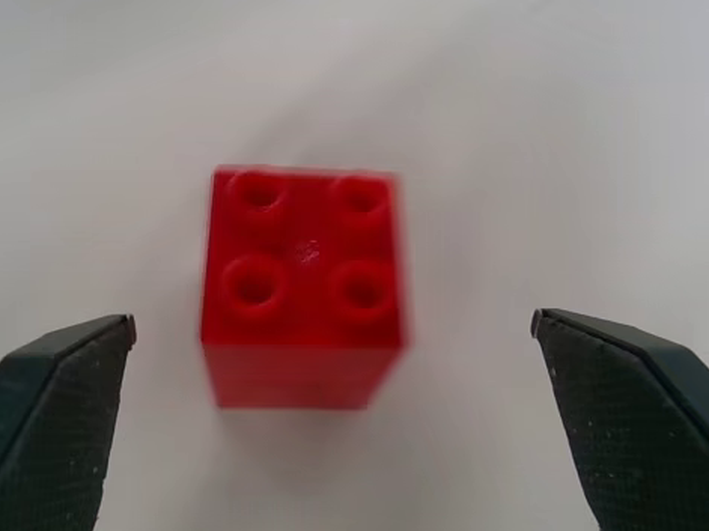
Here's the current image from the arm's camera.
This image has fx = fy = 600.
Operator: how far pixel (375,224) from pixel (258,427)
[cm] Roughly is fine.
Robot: 5
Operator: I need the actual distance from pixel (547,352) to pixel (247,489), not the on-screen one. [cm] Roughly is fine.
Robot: 6
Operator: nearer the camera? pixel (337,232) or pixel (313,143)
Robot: pixel (337,232)
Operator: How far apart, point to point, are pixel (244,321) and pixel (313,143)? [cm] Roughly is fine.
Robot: 8
